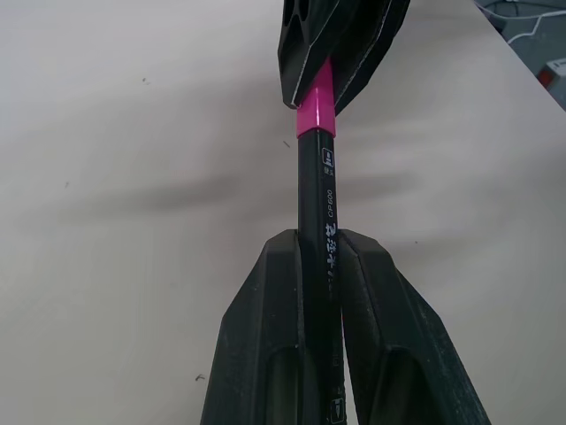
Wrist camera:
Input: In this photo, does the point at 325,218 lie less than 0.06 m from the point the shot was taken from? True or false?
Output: False.
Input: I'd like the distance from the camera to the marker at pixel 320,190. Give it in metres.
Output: Around 0.096 m.
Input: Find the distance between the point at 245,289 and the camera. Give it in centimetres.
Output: Around 7.4 cm.
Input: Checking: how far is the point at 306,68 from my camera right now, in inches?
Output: Around 3.9 in.
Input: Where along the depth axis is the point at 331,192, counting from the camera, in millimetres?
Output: Around 98 mm.
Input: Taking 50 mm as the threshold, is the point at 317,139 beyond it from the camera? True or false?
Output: True.
